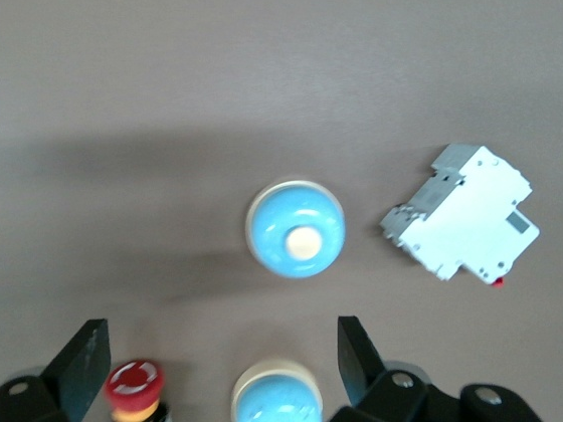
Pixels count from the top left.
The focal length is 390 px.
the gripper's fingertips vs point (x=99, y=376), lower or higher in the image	higher
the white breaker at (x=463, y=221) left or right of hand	right
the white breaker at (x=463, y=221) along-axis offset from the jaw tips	7.0 centimeters
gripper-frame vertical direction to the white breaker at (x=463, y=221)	up
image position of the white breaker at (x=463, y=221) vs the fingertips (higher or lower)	higher
